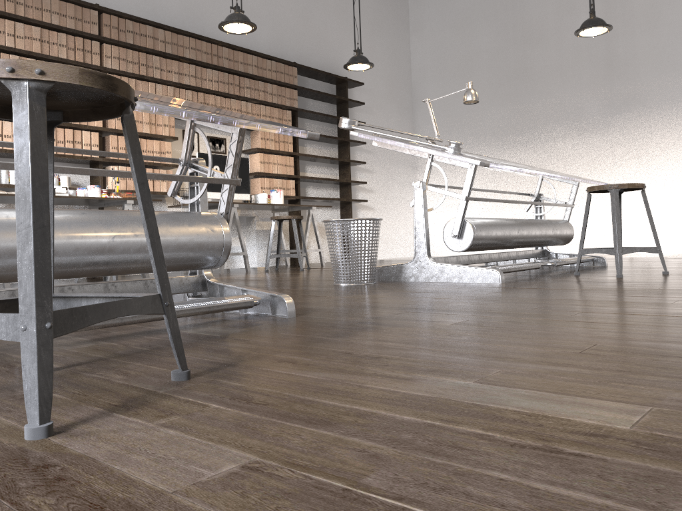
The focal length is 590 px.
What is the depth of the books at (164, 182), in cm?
573.6
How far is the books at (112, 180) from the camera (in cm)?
536.4
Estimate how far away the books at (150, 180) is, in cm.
562.6
